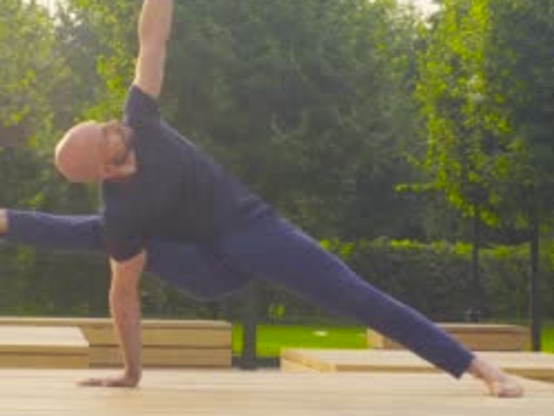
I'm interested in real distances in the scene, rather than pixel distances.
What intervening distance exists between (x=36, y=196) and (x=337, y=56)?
11666 mm

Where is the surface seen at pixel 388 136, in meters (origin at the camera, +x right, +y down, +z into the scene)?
(1.61, -1.03, 25.81)

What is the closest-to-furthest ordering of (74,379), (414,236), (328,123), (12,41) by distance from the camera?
(74,379), (328,123), (12,41), (414,236)

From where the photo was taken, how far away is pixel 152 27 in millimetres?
7044

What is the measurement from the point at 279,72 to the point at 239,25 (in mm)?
857

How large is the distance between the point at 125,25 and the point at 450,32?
268 inches

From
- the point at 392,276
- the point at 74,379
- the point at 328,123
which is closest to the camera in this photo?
the point at 74,379

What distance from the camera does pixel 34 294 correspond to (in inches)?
1468

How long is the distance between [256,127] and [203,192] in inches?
701

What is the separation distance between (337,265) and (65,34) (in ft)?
179

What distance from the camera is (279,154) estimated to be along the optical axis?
961 inches

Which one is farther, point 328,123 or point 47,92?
point 47,92

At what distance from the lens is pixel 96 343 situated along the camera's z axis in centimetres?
1765

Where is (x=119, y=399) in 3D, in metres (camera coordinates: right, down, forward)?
(-0.61, 0.74, 6.87)

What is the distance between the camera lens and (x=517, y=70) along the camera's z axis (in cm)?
2440

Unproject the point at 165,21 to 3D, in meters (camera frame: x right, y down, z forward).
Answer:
(-0.44, -0.74, 7.08)

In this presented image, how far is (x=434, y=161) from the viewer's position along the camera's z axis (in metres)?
30.0

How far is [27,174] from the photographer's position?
35.2 m

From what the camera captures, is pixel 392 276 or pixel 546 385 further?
pixel 392 276

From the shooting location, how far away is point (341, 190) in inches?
1003

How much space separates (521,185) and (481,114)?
2.11 metres

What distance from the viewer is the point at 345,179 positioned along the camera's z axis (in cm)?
2533
